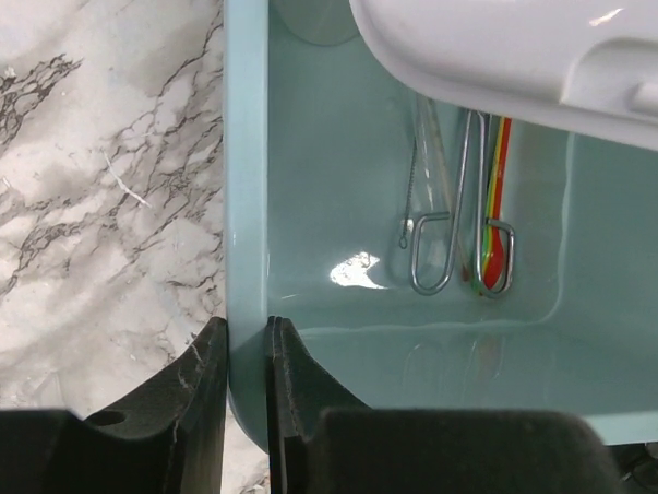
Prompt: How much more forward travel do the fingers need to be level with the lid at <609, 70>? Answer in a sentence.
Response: Moving straight along its axis, the tool tip reaches the level of the lid at <609, 70> after 1.1 centimeters.

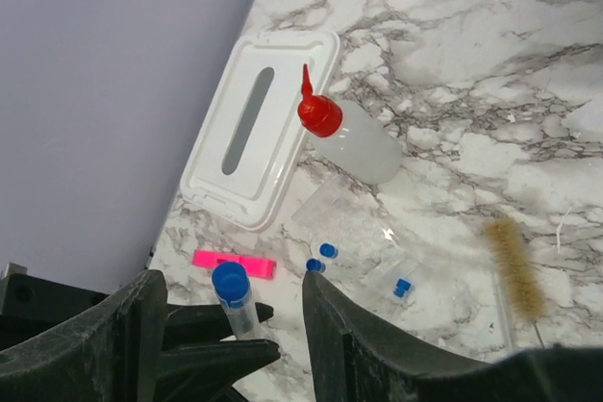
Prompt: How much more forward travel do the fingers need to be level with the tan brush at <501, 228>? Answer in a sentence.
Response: Moving straight along its axis, the tool tip reaches the level of the tan brush at <501, 228> after 15.8 centimeters.

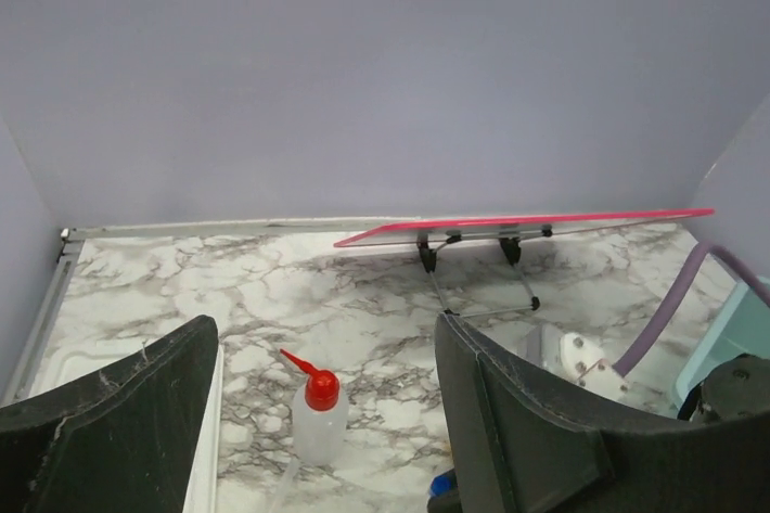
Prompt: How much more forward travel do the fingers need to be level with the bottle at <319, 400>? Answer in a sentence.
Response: Moving straight along its axis, the tool tip reaches the level of the bottle at <319, 400> after 11.0 centimeters.

